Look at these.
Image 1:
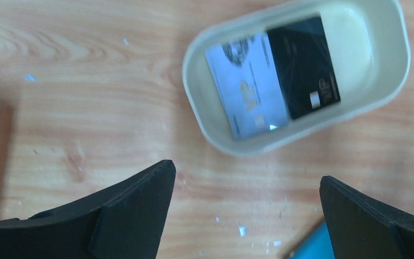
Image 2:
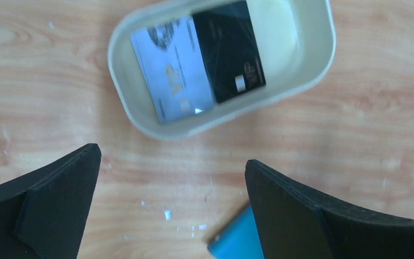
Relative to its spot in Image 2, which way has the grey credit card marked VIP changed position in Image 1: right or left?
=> right
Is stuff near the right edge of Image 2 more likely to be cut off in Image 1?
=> yes
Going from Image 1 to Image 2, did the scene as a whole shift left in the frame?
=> yes
